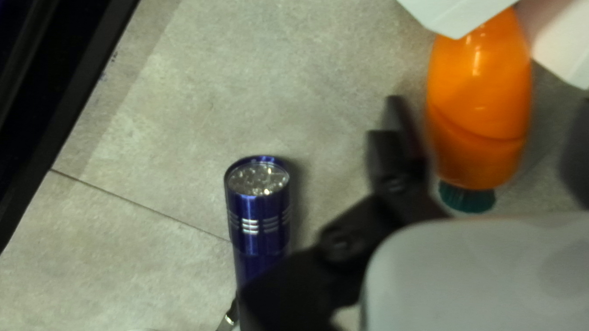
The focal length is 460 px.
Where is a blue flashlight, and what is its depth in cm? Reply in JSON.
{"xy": [257, 207], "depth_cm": 16.2}
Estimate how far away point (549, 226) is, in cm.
8.0
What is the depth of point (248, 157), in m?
0.179
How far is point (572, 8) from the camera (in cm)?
13.4
